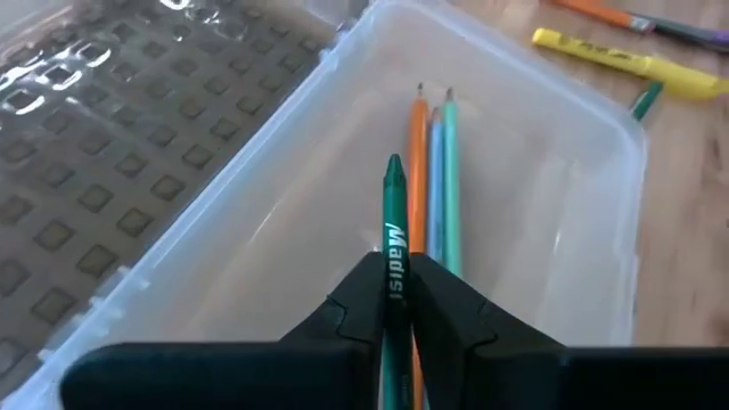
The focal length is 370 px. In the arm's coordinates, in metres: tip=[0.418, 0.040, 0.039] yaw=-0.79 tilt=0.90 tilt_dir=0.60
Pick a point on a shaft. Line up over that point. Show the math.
Shaft: pixel (394, 253)
Spot straight below the gripper: (374, 304)
Error right in the picture ≈ -0.005 m, after correcting for the viewing angle (in raw pixels, the point is right of the landing spot)
Error up in the picture ≈ 0.001 m
Picture right, in the arm's axes = (cos(yaw), sin(yaw)) = (cos(-0.79), sin(-0.79)) = (0.704, -0.710)
Picture up, in the arm's axes = (-sin(yaw), cos(yaw)) = (0.710, 0.704)
Move = error right · picture right + error up · picture up = -0.005 · (0.704, -0.710) + 0.001 · (0.710, 0.704) = (-0.003, 0.004) m
Target = tip + move = (0.418, 0.040) + (-0.003, 0.004) = (0.415, 0.044) m
Distance to move = √((-0.003)² + 0.004²) = 0.005 m
Lined up already (within 0.02 m)? 0.005 < 0.02, so yes
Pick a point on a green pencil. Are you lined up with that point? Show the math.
Green pencil: pixel (393, 211)
Spot straight below the gripper: (374, 304)
Error right in the picture ≈ -0.004 m
Error up in the picture ≈ 0.014 m
Picture right, in the arm's axes = (cos(yaw), sin(yaw)) = (cos(-0.79), sin(-0.79)) = (0.704, -0.710)
Picture up, in the arm's axes = (-sin(yaw), cos(yaw)) = (0.710, 0.704)
Move = error right · picture right + error up · picture up = -0.004 · (0.704, -0.710) + 0.014 · (0.710, 0.704) = (0.007, 0.013) m
Target = tip + move = (0.418, 0.040) + (0.007, 0.013) = (0.425, 0.053) m
Distance to move = √(0.007² + 0.013²) = 0.015 m
Lined up (within 0.02 m)? 0.015 < 0.02, so yes
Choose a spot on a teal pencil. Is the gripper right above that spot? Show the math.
Teal pencil: pixel (451, 171)
Spot straight below the gripper: (374, 304)
Error right in the picture ≈ 0.031 m
Error up in the picture ≈ 0.054 m
Picture right, in the arm's axes = (cos(yaw), sin(yaw)) = (cos(-0.79), sin(-0.79)) = (0.704, -0.710)
Picture up, in the arm's axes = (-sin(yaw), cos(yaw)) = (0.710, 0.704)
Move = error right · picture right + error up · picture up = 0.031 · (0.704, -0.710) + 0.054 · (0.710, 0.704) = (0.060, 0.016) m
Target = tip + move = (0.418, 0.040) + (0.060, 0.016) = (0.478, 0.056) m
Distance to move = √(0.060² + 0.016²) = 0.062 m
Lined up (within 0.02 m)? 0.062 ≥ 0.02, so no
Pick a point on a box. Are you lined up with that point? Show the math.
Box: pixel (547, 194)
Spot straight below the gripper: (374, 304)
Error right in the picture ≈ 0.087 m
Error up in the picture ≈ 0.058 m
Picture right, in the arm's axes = (cos(yaw), sin(yaw)) = (cos(-0.79), sin(-0.79)) = (0.704, -0.710)
Picture up, in the arm's axes = (-sin(yaw), cos(yaw)) = (0.710, 0.704)
Move = error right · picture right + error up · picture up = 0.087 · (0.704, -0.710) + 0.058 · (0.710, 0.704) = (0.102, -0.021) m
Target = tip + move = (0.418, 0.040) + (0.102, -0.021) = (0.520, 0.019) m
Distance to move = √(0.102² + (-0.021)²) = 0.104 m
Lined up (within 0.02 m)? 0.104 ≥ 0.02, so no
